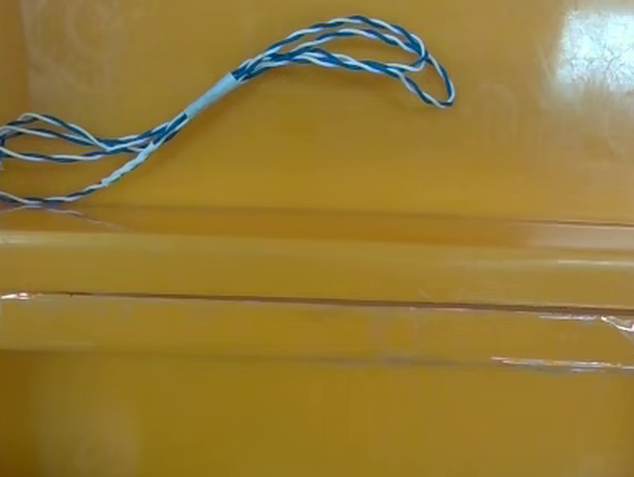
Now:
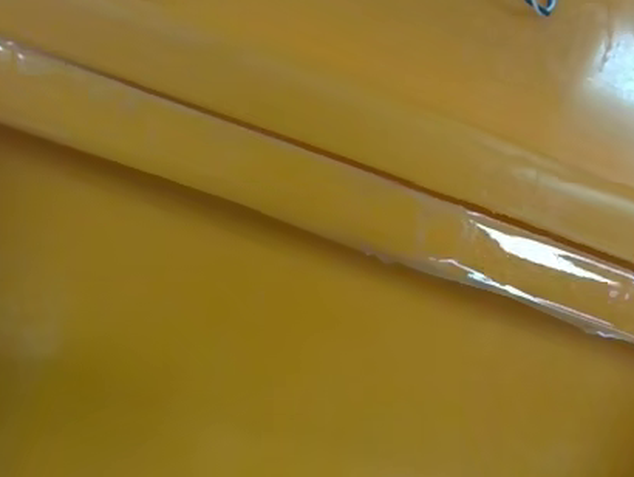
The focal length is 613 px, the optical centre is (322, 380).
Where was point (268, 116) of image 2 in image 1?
[232, 286]
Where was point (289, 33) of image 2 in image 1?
[242, 187]
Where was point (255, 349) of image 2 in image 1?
[289, 445]
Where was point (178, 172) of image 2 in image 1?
[177, 347]
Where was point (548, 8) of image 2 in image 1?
[449, 100]
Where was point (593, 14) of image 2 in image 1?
[489, 91]
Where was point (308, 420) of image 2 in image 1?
out of view
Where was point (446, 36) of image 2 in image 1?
[370, 148]
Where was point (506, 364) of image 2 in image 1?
[512, 398]
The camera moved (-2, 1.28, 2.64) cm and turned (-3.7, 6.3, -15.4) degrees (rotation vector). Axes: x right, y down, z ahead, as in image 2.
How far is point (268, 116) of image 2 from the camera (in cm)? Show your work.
Match in image 1: (232, 286)
Lens distortion: small
Without the rotation = (232, 286) rotated by (3.7, -6.3, 15.4) degrees = (196, 213)
Parallax in y = 213 - 116 = 97 px
Pixels from centre = 213 - 380 = -167 px
Depth = (focal length * move down - pixels from centre * move ahead) / parallax = (613 * 1.28 - (-167) * 2.64) / 97 = (784.64 - (-440.88)) / 97 = 1225.52 / 97 = 12.6 cm
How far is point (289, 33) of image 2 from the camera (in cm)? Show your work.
Match in image 1: (242, 187)
Lens distortion: small
Without the rotation = (242, 187) rotated by (3.7, -6.3, 15.4) degrees = (233, 115)
Parallax in y = 115 - 33 = 82 px
Pixels from centre = 115 - 380 = -265 px
Depth = (focal length * move down - pixels from centre * move ahead) / parallax = (613 * 1.28 - (-265) * 2.64) / 82 = (784.64 - (-699.6)) / 82 = 1484.24 / 82 = 18.1 cm
